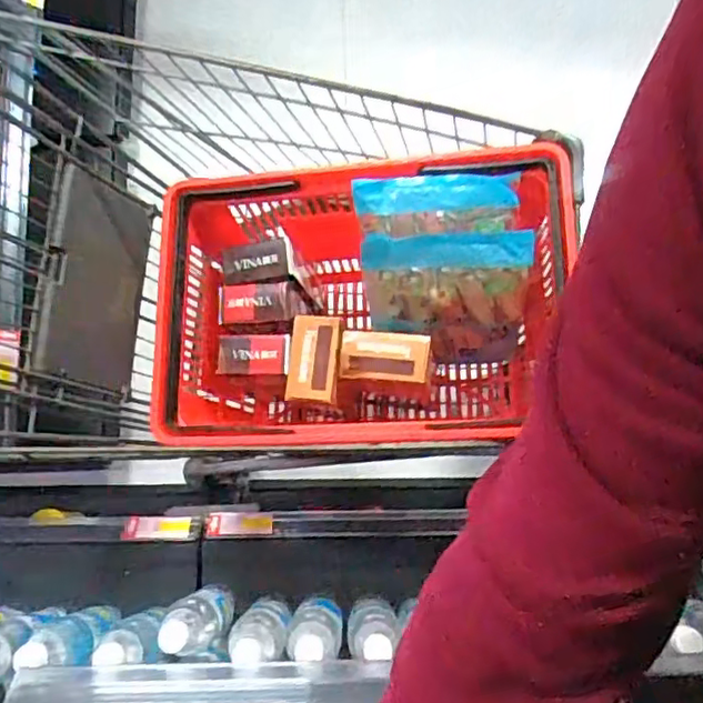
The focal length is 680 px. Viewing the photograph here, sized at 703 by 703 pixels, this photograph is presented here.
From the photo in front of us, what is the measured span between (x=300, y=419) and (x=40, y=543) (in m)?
0.420

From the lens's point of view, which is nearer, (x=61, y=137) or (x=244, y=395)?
(x=61, y=137)

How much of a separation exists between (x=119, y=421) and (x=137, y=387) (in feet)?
0.236

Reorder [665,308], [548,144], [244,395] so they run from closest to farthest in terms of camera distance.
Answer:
[665,308] < [548,144] < [244,395]

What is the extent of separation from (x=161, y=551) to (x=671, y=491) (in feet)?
2.827

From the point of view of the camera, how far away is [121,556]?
963 millimetres

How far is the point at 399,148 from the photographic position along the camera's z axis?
0.854 meters

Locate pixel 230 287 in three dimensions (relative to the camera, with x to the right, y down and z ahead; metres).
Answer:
(-0.153, -0.081, 0.855)

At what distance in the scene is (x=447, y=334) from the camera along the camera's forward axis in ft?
2.879

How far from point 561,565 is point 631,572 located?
0.025m

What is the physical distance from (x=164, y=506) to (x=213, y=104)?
2.523 feet

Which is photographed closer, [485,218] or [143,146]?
[485,218]

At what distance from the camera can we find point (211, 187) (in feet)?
2.721

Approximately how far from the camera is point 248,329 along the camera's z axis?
2.774 ft

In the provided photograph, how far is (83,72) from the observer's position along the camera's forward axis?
800 mm

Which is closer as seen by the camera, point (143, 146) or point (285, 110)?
point (285, 110)

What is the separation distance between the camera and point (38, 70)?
797mm

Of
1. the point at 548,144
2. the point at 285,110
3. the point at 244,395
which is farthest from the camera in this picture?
the point at 244,395

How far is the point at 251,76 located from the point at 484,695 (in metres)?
0.690

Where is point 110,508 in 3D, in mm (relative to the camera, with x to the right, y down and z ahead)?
(-462, 300, 1282)

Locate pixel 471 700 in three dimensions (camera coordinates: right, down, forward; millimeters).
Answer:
(53, 153, 293)

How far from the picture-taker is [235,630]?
0.780 metres

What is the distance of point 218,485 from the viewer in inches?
51.11
